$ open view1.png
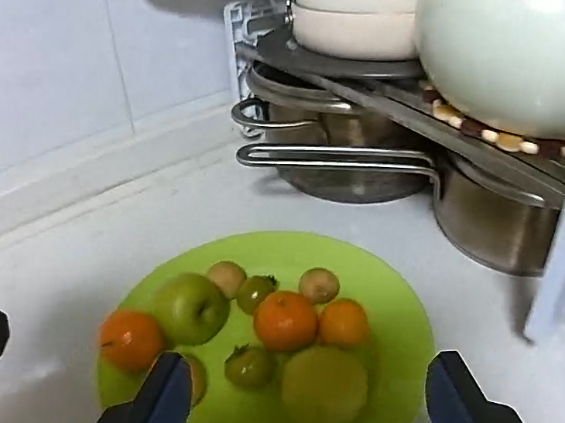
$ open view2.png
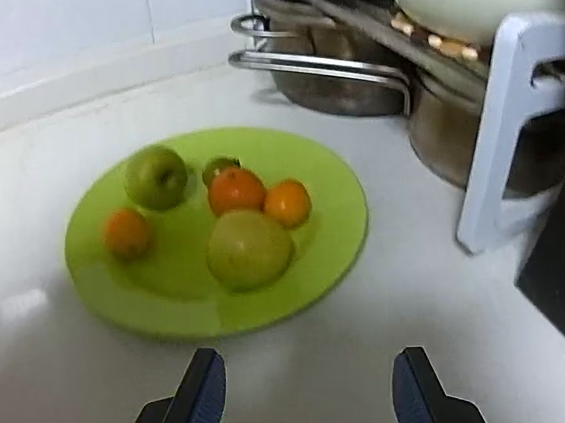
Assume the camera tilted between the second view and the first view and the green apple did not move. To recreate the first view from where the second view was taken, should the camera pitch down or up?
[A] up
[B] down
A
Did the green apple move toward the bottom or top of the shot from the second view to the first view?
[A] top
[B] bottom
B
